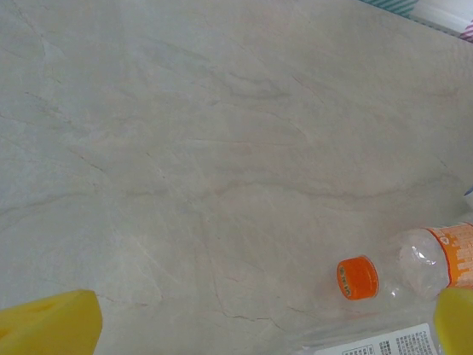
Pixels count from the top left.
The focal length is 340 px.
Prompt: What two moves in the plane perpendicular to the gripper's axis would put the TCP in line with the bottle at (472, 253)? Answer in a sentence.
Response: It's 15.6 cm right and 8.5 cm down in the gripper's frame.

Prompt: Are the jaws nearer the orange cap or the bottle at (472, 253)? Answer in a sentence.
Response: From the fingertips, the nearer of the orange cap and the bottle at (472, 253) is the orange cap.

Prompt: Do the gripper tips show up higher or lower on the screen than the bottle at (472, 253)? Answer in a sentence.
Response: In the camera image, the gripper tips appear lower than the bottle at (472, 253).

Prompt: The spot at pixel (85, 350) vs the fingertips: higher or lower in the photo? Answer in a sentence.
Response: The spot at pixel (85, 350) is lower in the photo.

